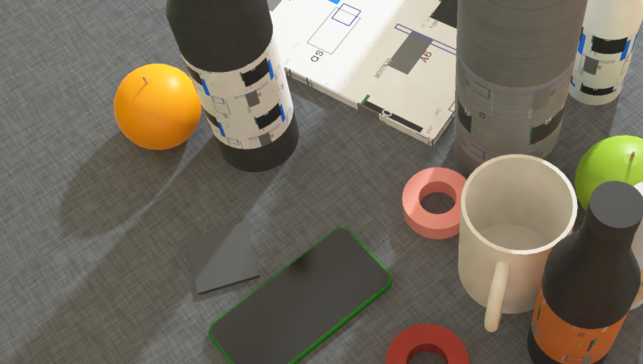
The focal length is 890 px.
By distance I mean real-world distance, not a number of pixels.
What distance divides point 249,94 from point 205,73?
4.3 cm

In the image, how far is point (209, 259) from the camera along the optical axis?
0.762 m

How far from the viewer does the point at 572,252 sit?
547 millimetres

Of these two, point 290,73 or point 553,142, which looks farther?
point 290,73

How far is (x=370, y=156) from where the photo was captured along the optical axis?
0.801 metres

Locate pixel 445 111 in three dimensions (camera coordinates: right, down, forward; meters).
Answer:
(0.112, -0.063, 0.802)

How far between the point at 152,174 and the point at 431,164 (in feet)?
0.840

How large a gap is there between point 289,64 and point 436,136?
16.0 cm

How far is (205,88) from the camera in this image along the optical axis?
70.5cm

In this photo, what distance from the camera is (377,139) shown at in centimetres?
80.9

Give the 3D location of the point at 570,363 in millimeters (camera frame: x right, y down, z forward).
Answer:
(180, 131, 642)

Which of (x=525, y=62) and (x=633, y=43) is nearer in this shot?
(x=525, y=62)

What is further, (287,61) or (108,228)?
(287,61)

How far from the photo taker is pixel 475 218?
0.718 meters

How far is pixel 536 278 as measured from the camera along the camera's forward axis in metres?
0.657

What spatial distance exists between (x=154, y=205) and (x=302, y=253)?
0.149 m

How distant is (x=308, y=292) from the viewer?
733 millimetres
